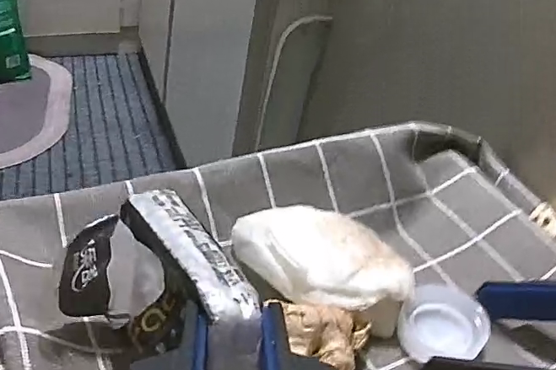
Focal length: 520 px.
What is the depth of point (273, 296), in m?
0.213
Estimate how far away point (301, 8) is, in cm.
55.4
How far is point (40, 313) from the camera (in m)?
0.167
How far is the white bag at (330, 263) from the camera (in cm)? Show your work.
True size: about 8.1 cm
Edges: (234, 224), (409, 295)
Size in the image = sqrt((409 - 234)^2 + (295 - 224)^2) = 189 px
Distance = focal length * true size / size in the image = 520 * 8.1 / 189 = 22.3 cm
